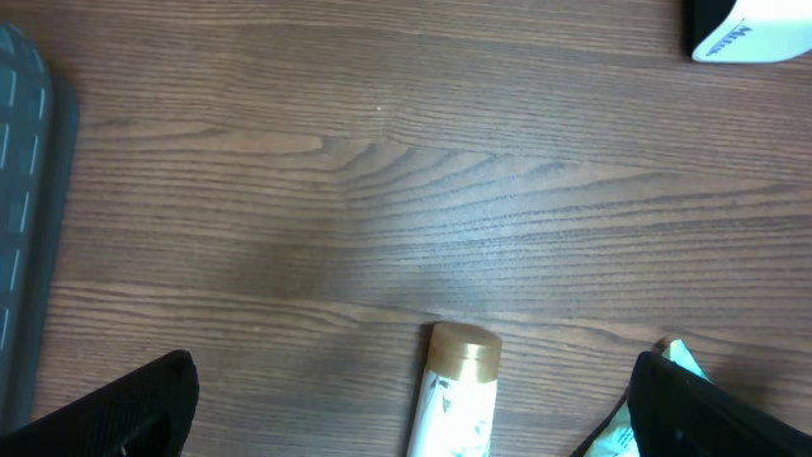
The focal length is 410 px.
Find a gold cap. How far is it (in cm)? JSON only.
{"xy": [463, 347], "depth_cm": 26.0}
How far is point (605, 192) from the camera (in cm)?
31.7
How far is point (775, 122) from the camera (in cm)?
32.5
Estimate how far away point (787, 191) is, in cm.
32.2
